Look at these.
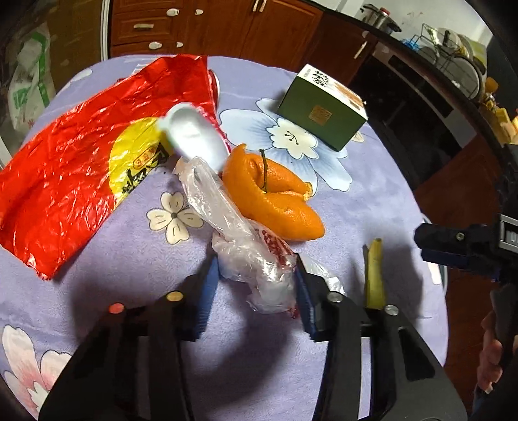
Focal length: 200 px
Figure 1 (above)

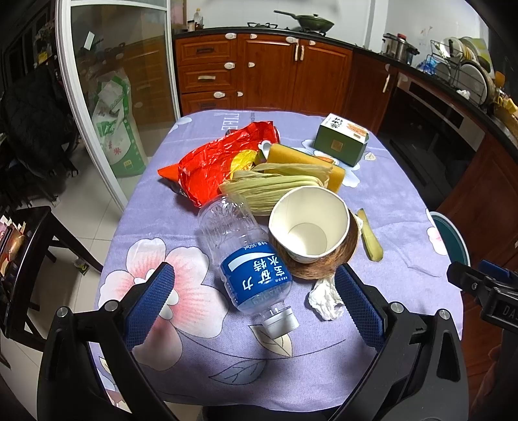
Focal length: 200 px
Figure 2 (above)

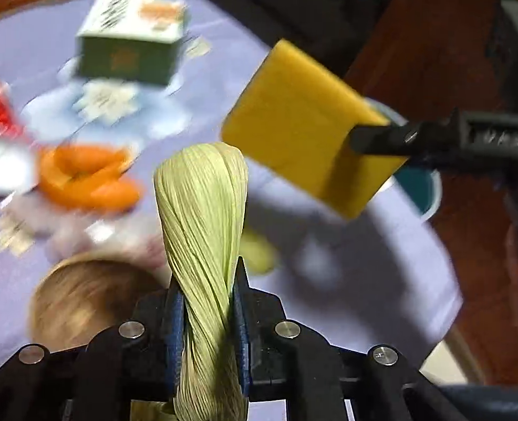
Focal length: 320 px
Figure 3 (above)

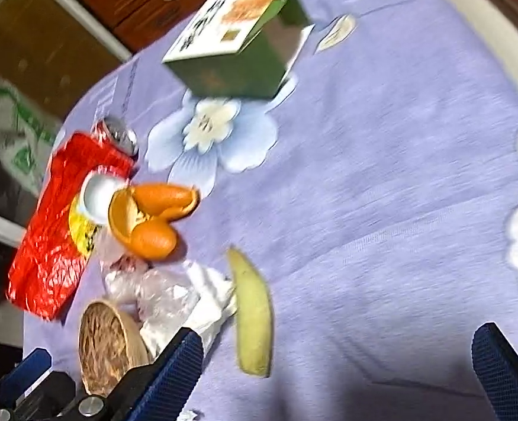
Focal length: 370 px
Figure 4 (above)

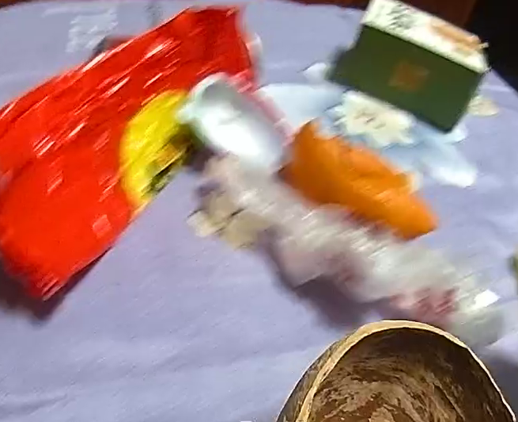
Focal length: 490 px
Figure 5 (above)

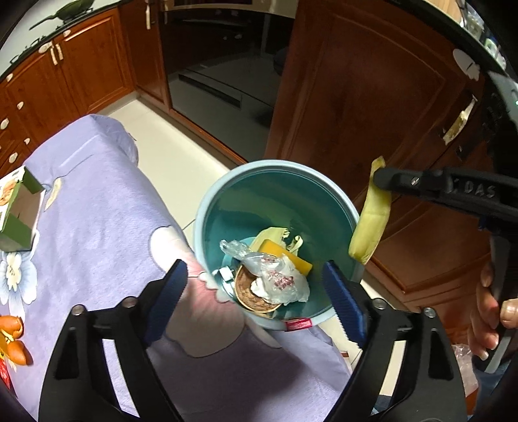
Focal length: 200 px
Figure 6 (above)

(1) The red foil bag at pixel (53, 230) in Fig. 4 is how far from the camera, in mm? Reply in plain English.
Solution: The depth at the red foil bag at pixel (53, 230) in Fig. 4 is 349 millimeters.
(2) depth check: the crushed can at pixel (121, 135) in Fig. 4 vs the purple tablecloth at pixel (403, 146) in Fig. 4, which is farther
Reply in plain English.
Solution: In terms of distance to the camera, between the crushed can at pixel (121, 135) in Fig. 4 and the purple tablecloth at pixel (403, 146) in Fig. 4 the larger belongs to the crushed can.
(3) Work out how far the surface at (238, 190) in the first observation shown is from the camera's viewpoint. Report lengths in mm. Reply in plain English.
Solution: Looking through the camera, the surface at (238, 190) in the first observation shown is about 125 millimeters away.
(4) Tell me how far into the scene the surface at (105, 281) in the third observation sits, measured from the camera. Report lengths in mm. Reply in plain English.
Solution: The camera sees the surface at (105, 281) in the third observation at a depth of 189 millimeters.
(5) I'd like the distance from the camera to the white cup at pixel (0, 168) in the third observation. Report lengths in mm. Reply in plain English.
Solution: The white cup at pixel (0, 168) in the third observation is at a depth of 194 millimeters.
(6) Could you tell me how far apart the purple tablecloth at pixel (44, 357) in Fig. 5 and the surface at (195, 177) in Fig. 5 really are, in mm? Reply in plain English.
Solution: The actual distance between the purple tablecloth at pixel (44, 357) in Fig. 5 and the surface at (195, 177) in Fig. 5 is close to 129 millimeters.
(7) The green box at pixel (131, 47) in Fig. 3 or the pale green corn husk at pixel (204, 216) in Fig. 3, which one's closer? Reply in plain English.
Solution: Checking the pale green corn husk at pixel (204, 216) in Fig. 3 against the green box at pixel (131, 47) in Fig. 3, the one with less depth is the pale green corn husk.
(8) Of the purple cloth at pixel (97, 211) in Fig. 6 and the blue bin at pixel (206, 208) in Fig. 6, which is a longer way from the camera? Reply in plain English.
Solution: In terms of distance to the camera, between the purple cloth at pixel (97, 211) in Fig. 6 and the blue bin at pixel (206, 208) in Fig. 6 the larger belongs to the blue bin.
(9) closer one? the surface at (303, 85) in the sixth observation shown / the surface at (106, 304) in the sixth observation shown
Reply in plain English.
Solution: Looking at the surface at (303, 85) in the sixth observation shown and the surface at (106, 304) in the sixth observation shown, the camera sits closer to the surface at (106, 304) in the sixth observation shown.
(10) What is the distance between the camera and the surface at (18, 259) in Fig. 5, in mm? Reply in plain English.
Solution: The distance between the lens and the surface at (18, 259) in Fig. 5 is 168 millimeters.
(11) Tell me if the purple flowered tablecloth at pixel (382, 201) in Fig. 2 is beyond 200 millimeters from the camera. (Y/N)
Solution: Y
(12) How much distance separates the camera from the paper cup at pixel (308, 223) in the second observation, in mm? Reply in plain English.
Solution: The camera is separated from the paper cup at pixel (308, 223) in the second observation by 240 millimeters.
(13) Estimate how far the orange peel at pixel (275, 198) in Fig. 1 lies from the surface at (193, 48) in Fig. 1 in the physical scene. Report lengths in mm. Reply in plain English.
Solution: The real-world distance between the surface at (193, 48) in Fig. 1 and the orange peel at pixel (275, 198) in Fig. 1 is approximately 1242 millimeters.
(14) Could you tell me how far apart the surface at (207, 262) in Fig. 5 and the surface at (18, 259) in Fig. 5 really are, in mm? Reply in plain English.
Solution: A straight line from the surface at (207, 262) in Fig. 5 to the surface at (18, 259) in Fig. 5 would be 90 millimeters long.
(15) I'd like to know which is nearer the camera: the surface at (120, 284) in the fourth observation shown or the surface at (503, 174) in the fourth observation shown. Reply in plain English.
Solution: Comparing the surface at (120, 284) in the fourth observation shown and the surface at (503, 174) in the fourth observation shown, the smaller distance from the camera belongs to the surface at (503, 174) in the fourth observation shown.
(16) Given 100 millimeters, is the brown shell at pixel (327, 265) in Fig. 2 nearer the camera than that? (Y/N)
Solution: N
